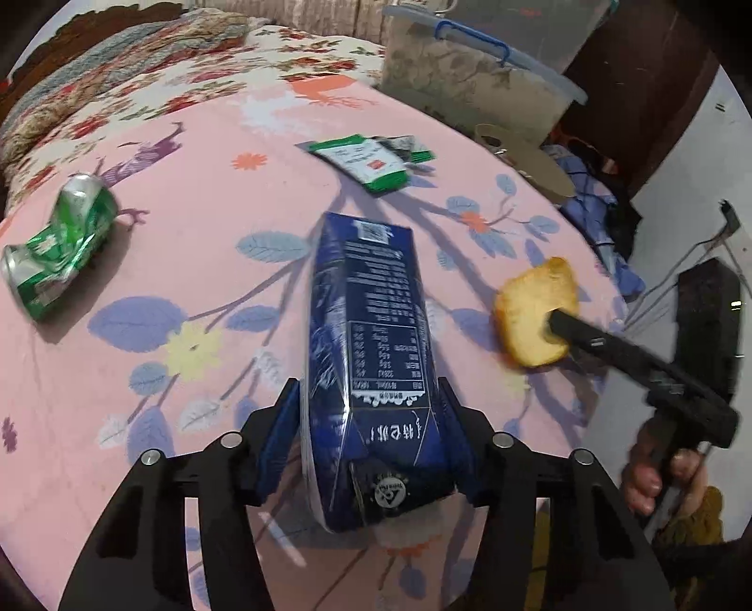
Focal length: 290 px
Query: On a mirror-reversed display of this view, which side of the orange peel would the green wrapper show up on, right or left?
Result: right
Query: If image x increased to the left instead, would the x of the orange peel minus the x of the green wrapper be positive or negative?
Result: negative
